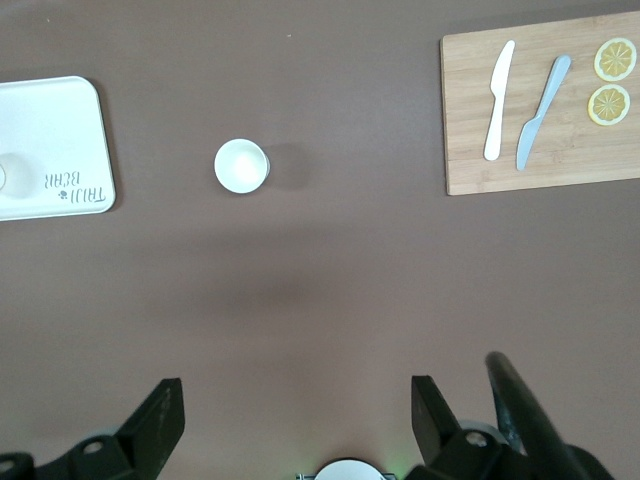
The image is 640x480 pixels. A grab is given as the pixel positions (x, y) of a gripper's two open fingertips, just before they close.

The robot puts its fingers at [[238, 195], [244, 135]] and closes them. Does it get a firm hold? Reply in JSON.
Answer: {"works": true}

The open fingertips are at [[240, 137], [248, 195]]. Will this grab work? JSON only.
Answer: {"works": true}

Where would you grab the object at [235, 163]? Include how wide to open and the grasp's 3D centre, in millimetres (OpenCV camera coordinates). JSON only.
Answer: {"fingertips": [[247, 136], [248, 196]], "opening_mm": 90, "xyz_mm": [-113, -114, 589]}

